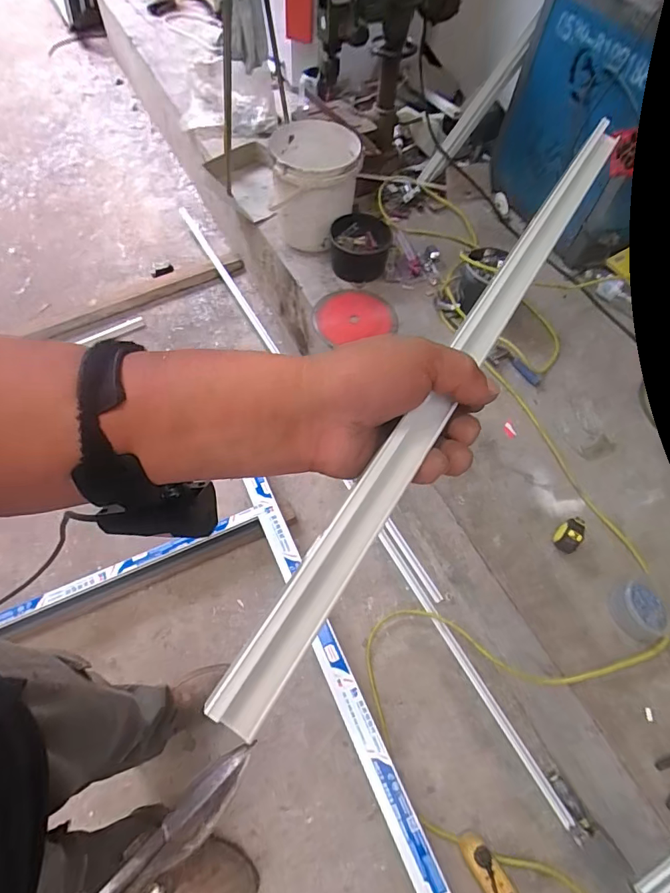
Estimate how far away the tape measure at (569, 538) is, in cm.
92.2
